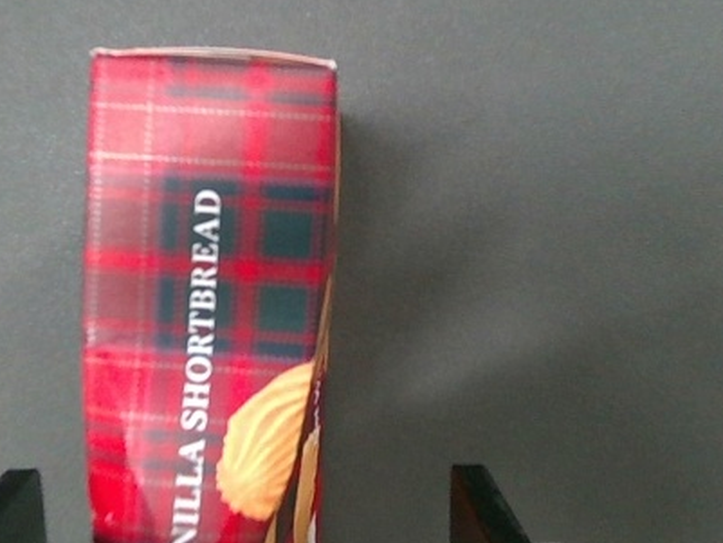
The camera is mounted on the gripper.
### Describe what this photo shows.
A red tartan box of shortbread lies on a plain grey surface, on the left side of the view and running off the bottom edge. Its white lettering runs lengthwise, next to a picture of a golden ridged biscuit. Two dark gripper tips poke in at the bottom, and the right side of the surface is empty apart from soft shadows.

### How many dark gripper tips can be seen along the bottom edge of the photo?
Two

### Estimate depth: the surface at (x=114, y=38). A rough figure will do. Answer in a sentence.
The surface at (x=114, y=38) has a depth from the camera of 8 inches.

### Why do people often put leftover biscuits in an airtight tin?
It keeps out moisture from the air so the biscuits stay crisp for longer.

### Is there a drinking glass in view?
No, there isn't one.

